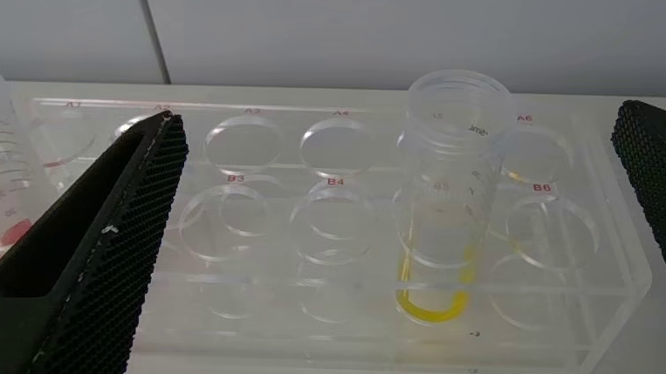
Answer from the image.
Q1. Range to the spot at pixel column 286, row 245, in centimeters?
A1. 26.5 centimeters, roughly.

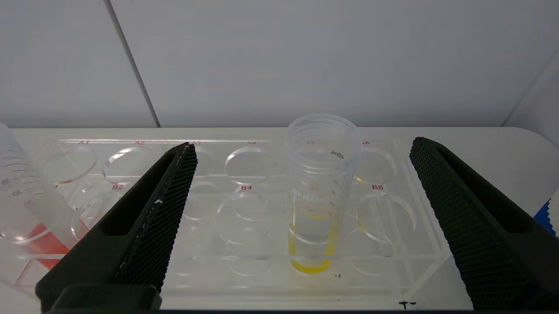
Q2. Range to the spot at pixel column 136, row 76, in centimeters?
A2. 27.5 centimeters, roughly.

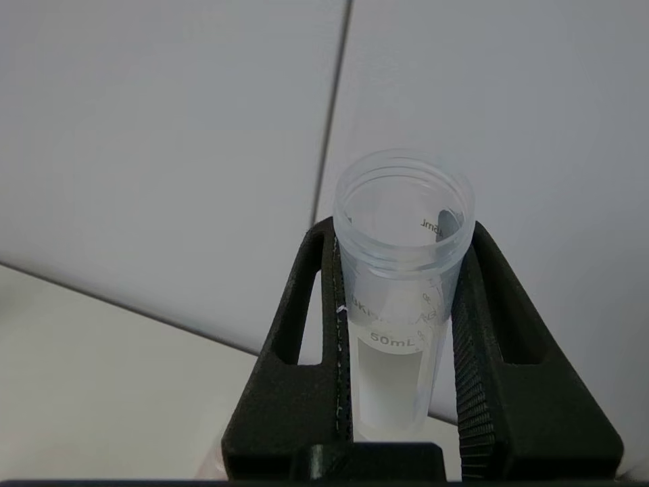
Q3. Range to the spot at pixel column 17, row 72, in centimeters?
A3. 38.4 centimeters, roughly.

